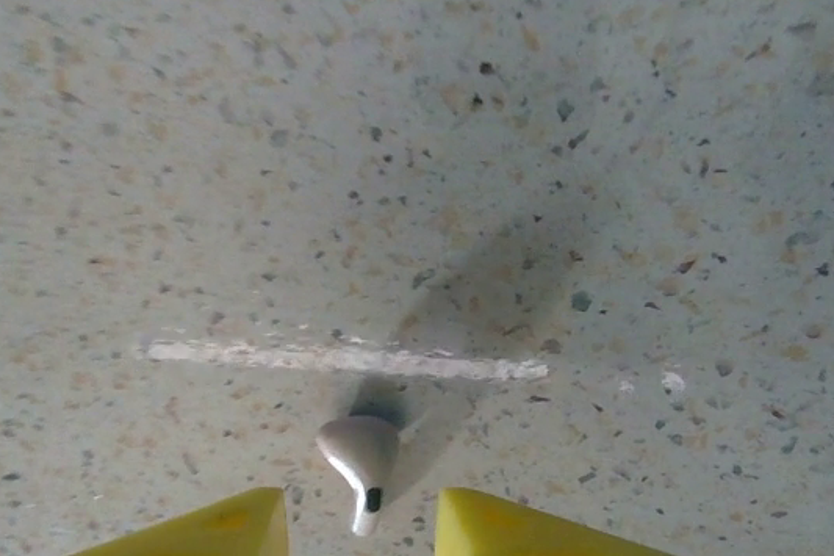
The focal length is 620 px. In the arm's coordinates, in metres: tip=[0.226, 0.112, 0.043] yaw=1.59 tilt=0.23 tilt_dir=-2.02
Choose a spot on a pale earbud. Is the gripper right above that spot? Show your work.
Pale earbud: at (355, 461)
Where the gripper would land: (391, 410)
Gap right in the image ≈ -0.005 m
Gap up in the image ≈ -0.008 m
Image right, in the arm's axes = (cos(yaw), sin(yaw)) = (cos(1.59), sin(1.59)) = (-0.019, 1.000)
Image up, in the arm's axes = (-sin(yaw), cos(yaw)) = (-1.000, -0.019)
Move = gap right · image right + gap up · image up = -0.005 · (-0.019, 1.000) + (-0.008) · (-1.000, -0.019) = (0.008, -0.005) m
New position = tip + move = (0.226, 0.112) + (0.008, -0.005) = (0.234, 0.107) m
Distance to move = √(0.008² + (-0.005)²) = 0.009 m
Lined up (within 0.02 m)? 0.009 < 0.02, so yes
